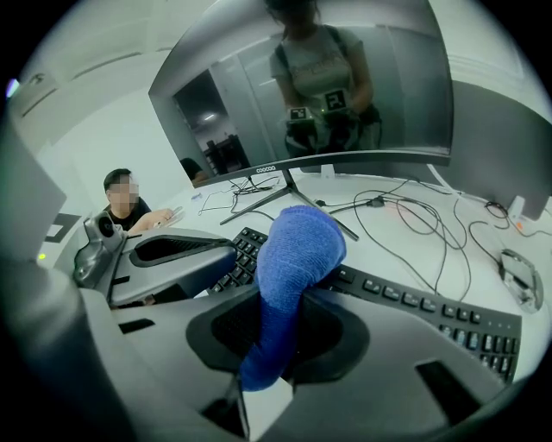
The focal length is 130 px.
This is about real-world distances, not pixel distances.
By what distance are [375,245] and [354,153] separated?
138 millimetres

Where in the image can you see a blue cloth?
(293, 250)

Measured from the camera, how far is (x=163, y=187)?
4.925 ft

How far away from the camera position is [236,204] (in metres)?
0.43

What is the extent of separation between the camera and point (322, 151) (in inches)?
7.23

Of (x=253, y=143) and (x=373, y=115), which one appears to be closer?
(x=373, y=115)

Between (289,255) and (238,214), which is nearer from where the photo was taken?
(289,255)

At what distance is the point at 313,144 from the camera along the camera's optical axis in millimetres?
183

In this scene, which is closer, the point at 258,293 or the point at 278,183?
the point at 258,293

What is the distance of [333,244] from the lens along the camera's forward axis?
0.299 ft

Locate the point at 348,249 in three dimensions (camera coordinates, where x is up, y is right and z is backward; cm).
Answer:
(-4.2, 10.3, -17.4)

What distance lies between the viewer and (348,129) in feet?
0.48

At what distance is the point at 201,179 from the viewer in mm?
342

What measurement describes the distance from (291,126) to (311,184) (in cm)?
21.4

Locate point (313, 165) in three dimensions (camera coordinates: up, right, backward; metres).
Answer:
(0.093, 0.059, -0.203)

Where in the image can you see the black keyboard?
[431,311]

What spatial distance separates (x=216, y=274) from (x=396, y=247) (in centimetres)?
22.4

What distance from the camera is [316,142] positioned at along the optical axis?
179mm

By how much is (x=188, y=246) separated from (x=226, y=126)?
0.785 feet
